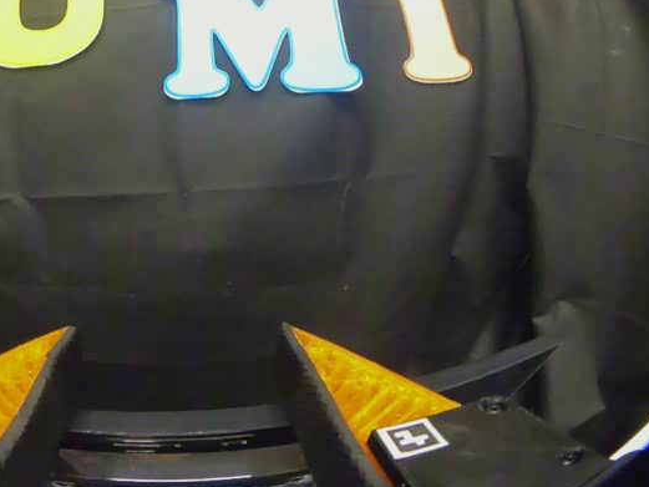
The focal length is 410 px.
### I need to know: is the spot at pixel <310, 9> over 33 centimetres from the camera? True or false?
true

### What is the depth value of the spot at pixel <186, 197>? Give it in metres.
Around 0.671 metres.

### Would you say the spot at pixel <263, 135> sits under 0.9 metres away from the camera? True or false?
true

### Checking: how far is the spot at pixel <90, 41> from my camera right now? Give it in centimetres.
54.1 centimetres from the camera.

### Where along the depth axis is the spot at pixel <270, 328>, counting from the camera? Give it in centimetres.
Around 79.5 centimetres.

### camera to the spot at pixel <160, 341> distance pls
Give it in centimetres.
About 73.7 centimetres from the camera.

